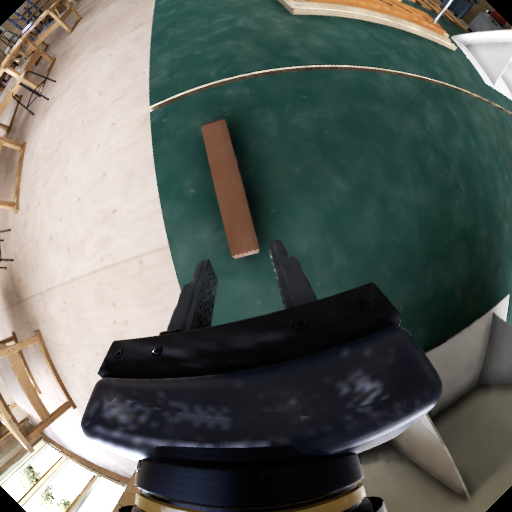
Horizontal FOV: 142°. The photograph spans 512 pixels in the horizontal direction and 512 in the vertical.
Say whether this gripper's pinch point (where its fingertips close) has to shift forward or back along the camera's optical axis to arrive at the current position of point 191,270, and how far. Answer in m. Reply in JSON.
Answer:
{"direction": "forward", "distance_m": 0.058}

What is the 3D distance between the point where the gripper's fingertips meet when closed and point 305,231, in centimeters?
8.4

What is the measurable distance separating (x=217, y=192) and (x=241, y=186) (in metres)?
0.023

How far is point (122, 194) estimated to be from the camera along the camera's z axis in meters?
1.012

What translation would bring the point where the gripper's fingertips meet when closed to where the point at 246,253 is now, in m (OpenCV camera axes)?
(0.002, -0.007, 0.029)

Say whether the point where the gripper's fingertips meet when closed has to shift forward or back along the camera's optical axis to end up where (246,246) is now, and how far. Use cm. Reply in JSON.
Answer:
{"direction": "forward", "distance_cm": 2.8}

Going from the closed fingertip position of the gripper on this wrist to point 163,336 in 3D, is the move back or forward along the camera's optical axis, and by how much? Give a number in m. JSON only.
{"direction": "back", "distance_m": 0.086}

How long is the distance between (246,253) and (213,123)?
13.8 centimetres

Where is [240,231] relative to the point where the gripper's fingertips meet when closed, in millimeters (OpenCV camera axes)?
(-3, -26, 27)

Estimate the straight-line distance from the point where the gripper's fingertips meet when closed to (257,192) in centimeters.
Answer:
8.6

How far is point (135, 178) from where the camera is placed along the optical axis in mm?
1003

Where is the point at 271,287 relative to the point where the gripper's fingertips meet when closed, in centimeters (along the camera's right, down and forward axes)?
(2.7, 2.8, 5.4)

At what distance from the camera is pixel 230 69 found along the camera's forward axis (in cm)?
19.8

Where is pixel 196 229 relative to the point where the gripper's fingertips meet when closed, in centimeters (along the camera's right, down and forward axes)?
(-5.2, -3.2, 5.5)

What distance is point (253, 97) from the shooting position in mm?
199

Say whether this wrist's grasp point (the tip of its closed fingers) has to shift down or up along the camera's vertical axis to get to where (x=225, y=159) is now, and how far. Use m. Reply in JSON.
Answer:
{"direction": "up", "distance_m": 0.096}

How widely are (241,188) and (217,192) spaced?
22mm

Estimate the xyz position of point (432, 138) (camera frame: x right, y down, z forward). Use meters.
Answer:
(0.256, -0.170, 0.187)

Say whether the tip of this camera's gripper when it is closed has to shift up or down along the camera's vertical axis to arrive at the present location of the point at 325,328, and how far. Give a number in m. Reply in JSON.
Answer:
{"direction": "down", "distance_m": 0.017}

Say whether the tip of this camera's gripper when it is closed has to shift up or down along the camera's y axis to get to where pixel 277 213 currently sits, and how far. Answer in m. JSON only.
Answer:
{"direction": "up", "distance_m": 0.047}
